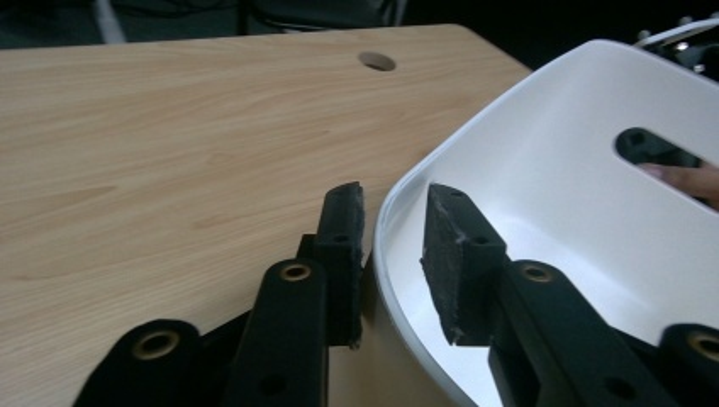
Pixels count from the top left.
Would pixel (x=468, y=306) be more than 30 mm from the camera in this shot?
Yes.
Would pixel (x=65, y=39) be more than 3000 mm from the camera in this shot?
No.
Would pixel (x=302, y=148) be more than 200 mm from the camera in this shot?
Yes.
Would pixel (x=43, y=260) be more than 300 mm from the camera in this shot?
No.
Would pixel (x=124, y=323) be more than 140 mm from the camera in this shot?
Yes.
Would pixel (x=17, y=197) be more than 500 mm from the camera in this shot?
No.
